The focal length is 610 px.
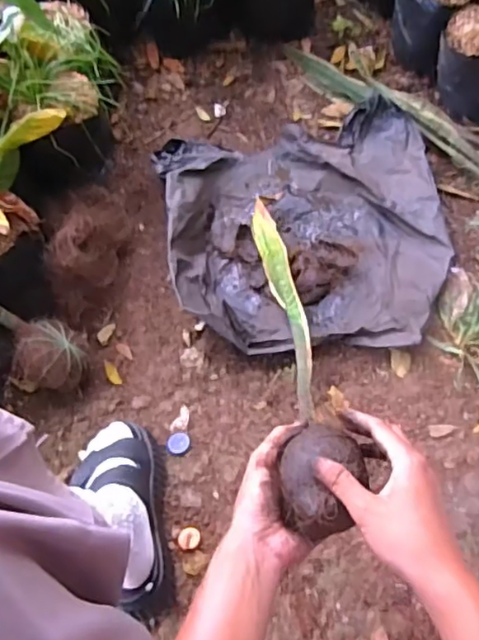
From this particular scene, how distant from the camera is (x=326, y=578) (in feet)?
2.277

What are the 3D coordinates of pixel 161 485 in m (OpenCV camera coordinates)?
(-0.099, 0.207, 0.776)

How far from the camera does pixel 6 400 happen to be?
90.3 centimetres

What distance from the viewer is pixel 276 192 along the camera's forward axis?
1024 millimetres

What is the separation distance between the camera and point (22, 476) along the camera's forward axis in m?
0.514

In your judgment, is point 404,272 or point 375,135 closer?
point 404,272

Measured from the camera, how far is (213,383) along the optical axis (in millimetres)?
870

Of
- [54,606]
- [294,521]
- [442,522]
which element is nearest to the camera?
[54,606]

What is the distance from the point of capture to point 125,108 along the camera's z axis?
1104mm

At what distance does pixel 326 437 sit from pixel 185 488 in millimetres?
354

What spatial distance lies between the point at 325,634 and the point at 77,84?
32.91 inches

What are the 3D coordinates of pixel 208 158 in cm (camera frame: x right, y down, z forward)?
(-5.2, -27.5, 102.2)

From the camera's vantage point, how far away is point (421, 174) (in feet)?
3.142

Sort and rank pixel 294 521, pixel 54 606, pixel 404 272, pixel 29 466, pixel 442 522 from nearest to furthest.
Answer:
1. pixel 54 606
2. pixel 442 522
3. pixel 294 521
4. pixel 29 466
5. pixel 404 272

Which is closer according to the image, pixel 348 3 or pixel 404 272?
pixel 404 272

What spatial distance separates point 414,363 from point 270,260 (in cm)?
24.9

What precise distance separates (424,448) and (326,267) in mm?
306

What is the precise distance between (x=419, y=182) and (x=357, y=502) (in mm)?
666

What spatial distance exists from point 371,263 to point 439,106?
32.7 cm

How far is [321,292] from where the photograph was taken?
0.916 m

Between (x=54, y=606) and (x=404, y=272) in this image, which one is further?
(x=404, y=272)

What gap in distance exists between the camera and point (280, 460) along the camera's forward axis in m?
0.478

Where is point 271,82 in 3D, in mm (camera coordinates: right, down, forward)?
(60, -444, 1111)
